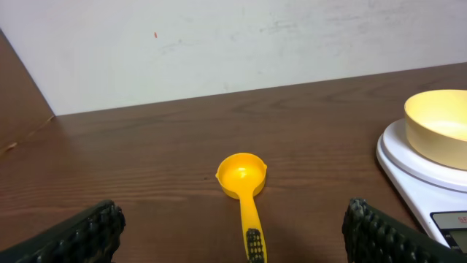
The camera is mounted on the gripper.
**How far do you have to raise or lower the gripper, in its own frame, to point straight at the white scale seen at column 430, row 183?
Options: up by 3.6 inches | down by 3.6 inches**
down by 3.6 inches

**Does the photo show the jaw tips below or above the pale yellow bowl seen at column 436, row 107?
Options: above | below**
below

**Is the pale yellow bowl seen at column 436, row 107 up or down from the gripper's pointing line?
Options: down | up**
down

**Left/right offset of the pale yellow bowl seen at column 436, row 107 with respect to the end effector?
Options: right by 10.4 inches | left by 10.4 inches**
right by 10.4 inches

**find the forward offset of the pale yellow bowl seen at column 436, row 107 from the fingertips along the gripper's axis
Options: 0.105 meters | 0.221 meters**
0.221 meters

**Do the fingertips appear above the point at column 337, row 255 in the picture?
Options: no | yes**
yes

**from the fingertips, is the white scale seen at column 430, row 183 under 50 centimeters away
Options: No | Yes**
Yes

